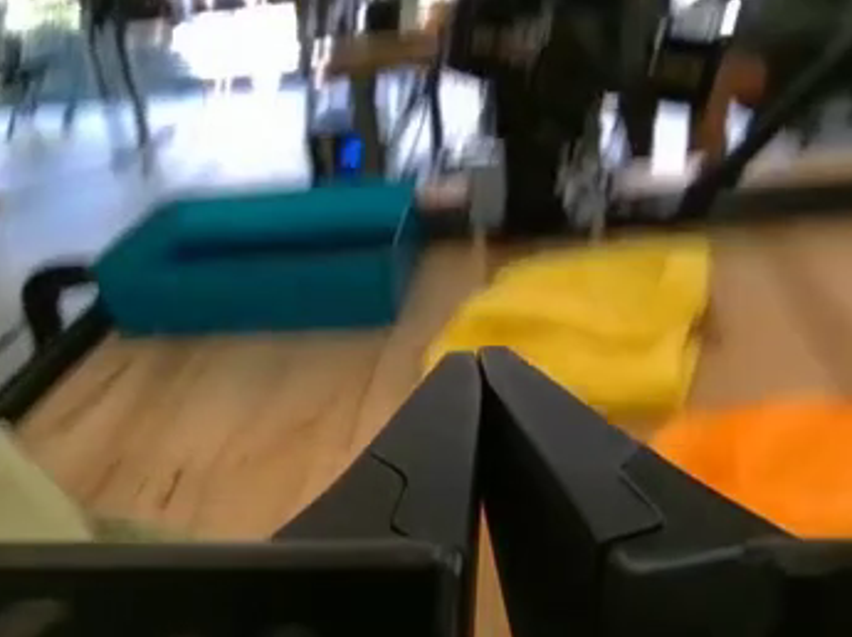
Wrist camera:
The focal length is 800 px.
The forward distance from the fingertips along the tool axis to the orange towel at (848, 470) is 9.6in.
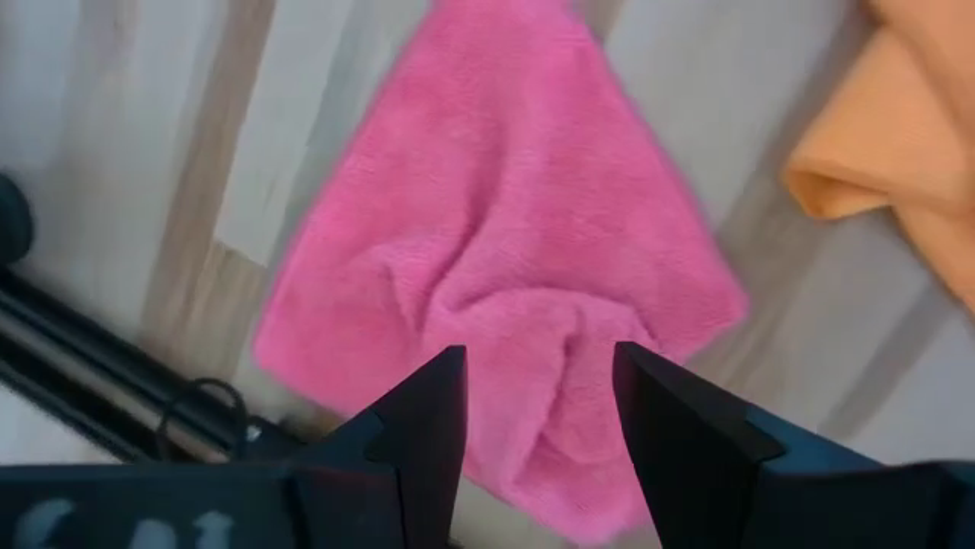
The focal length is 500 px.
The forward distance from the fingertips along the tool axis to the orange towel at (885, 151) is 4.1in.
